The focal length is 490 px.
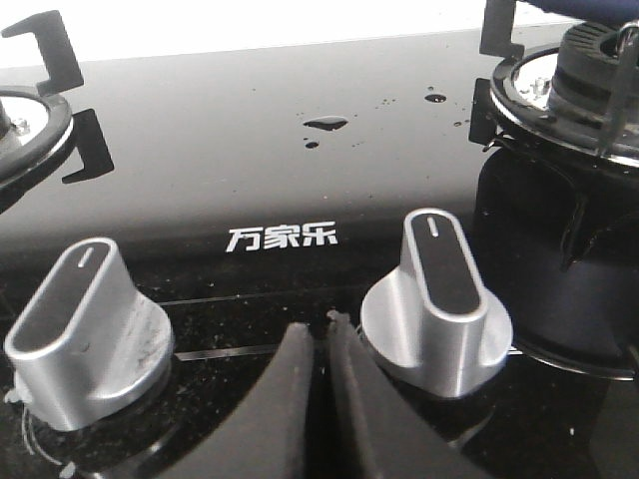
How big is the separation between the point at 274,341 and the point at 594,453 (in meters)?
0.10

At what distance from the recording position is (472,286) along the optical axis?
13.0 centimetres

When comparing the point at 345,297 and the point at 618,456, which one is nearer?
the point at 618,456

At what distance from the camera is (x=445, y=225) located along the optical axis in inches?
5.99

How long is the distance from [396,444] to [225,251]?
5.92 inches

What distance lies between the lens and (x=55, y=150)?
0.29 meters

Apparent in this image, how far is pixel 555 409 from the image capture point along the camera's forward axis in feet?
0.46

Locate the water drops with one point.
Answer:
(324,124)

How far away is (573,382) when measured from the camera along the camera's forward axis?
146mm

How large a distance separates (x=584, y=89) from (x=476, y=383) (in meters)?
0.19

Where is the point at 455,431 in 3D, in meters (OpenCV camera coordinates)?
(0.037, 0.058, 0.136)

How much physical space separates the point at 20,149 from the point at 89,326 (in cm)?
19.3

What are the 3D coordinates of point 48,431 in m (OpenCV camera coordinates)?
(-0.080, 0.062, 0.146)

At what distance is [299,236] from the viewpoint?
214 millimetres

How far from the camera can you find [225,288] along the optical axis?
0.624ft

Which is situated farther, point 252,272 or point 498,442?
point 252,272

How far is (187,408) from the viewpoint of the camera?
0.488 ft

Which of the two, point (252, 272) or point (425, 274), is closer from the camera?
point (425, 274)
